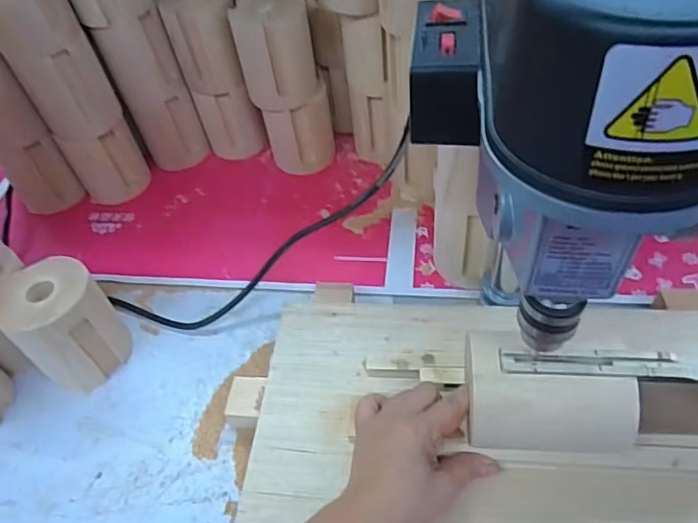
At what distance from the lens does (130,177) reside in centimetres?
66.3

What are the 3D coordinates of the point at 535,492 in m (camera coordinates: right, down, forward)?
(0.130, 0.161, 0.369)

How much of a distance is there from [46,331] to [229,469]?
0.606 ft

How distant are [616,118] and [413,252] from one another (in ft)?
1.346

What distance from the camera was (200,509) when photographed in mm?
414

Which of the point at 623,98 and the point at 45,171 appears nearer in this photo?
the point at 623,98

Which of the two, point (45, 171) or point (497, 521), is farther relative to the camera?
point (45, 171)

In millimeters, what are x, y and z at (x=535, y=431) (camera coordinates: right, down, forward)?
(114, 105, 326)

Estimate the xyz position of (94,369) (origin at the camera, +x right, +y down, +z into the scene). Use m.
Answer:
(-0.231, 0.098, 0.483)

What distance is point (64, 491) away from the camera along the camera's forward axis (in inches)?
17.01

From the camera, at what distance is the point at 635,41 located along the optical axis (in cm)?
14.7

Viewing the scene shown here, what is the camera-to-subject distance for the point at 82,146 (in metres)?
0.616

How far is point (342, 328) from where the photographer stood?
474 millimetres

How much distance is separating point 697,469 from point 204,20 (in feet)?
1.946

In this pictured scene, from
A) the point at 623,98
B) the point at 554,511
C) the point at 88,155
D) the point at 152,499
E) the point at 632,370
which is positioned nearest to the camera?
the point at 623,98

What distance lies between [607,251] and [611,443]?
0.160m

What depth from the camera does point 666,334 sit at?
446 mm

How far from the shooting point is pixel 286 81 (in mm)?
571

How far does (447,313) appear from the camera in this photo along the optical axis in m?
0.476

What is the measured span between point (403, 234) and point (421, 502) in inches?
12.27

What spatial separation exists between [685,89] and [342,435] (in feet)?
1.082

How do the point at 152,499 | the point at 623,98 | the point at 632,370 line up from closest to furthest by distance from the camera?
the point at 623,98 < the point at 632,370 < the point at 152,499

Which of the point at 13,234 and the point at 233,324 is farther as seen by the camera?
the point at 13,234
